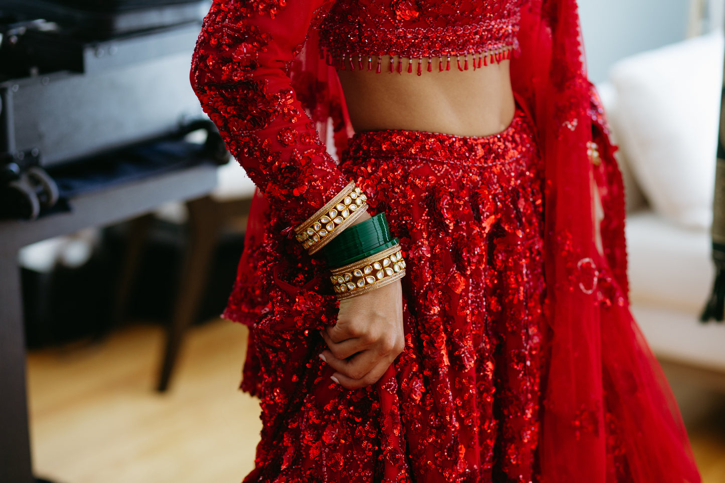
### Can you estimate how long the green glass bangle at (357, 240) is (metres)? Just the number.
0.062

### Along its longest axis, how long is the gold kundan bangle at (331, 218) (metres)? Just the number.
0.068

### Depth to the chair leg at (190, 278), please. [metres] Just the number.
2.260

